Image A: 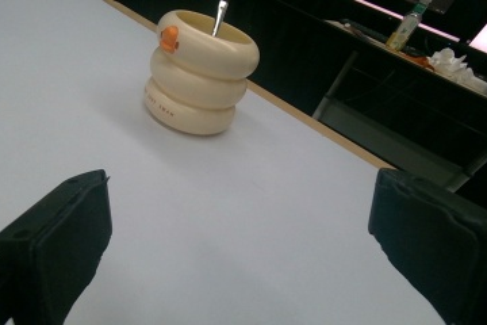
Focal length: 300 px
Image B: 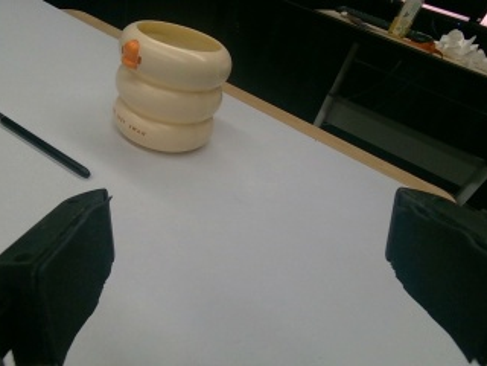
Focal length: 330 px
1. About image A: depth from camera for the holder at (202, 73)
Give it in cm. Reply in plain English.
Looking through the camera, the holder at (202, 73) is about 27 centimeters away.
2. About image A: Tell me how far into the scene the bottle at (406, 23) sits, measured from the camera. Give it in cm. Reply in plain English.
The bottle at (406, 23) has a depth from the camera of 113 centimeters.
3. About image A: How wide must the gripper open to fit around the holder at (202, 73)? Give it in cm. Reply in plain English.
Measured across, the holder at (202, 73) comes to 9 centimeters.
